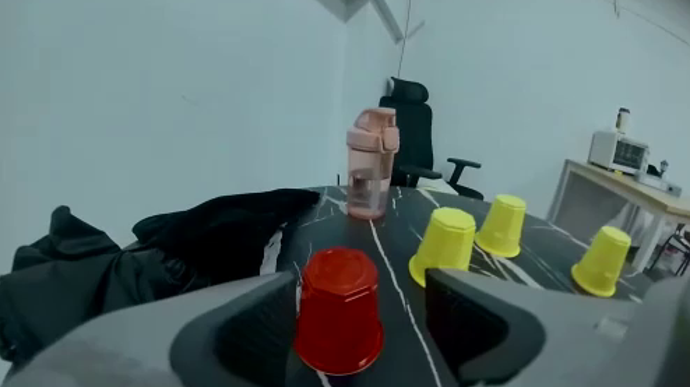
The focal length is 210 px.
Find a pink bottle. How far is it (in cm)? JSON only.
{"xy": [372, 140], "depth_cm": 30.8}
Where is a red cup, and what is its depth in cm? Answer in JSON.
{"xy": [338, 322], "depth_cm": 11.0}
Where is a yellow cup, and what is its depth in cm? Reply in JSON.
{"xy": [446, 247], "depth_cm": 19.4}
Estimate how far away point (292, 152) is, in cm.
72.4
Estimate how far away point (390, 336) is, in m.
0.148
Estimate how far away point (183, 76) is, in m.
0.332
